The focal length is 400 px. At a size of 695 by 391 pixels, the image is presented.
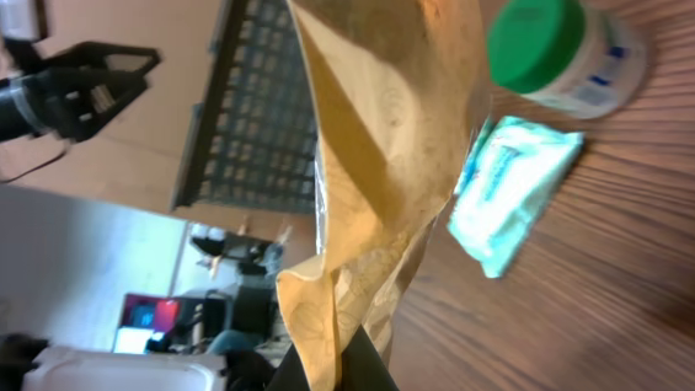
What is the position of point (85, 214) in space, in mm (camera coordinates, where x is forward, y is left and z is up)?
(3288, 2201, -160)

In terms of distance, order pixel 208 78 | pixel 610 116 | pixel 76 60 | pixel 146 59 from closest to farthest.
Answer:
pixel 610 116 → pixel 76 60 → pixel 146 59 → pixel 208 78

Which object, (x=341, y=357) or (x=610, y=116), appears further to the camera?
(x=610, y=116)

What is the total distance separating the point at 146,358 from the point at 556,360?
42.1 centimetres

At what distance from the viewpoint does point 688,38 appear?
24.3cm

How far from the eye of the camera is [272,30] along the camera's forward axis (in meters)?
0.601

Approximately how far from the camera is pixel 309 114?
0.655m

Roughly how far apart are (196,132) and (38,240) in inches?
140.02

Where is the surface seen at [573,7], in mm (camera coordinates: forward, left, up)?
(228, -130, 108)

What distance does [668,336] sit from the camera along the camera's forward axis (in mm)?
218

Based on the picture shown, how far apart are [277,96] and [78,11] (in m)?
0.499

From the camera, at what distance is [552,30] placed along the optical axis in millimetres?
230

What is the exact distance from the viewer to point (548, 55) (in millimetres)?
234

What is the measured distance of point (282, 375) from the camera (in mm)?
64

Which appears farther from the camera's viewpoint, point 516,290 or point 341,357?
point 516,290

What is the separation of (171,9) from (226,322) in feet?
7.050

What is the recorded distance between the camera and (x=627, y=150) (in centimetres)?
26.1

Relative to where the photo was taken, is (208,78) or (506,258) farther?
(208,78)

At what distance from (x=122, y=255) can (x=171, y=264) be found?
1.367 feet

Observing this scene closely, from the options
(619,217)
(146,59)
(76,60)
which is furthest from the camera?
(146,59)

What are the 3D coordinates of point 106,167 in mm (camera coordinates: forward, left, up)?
(872, 537, 62)

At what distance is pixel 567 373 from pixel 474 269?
0.117 meters

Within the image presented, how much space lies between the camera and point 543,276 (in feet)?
0.976
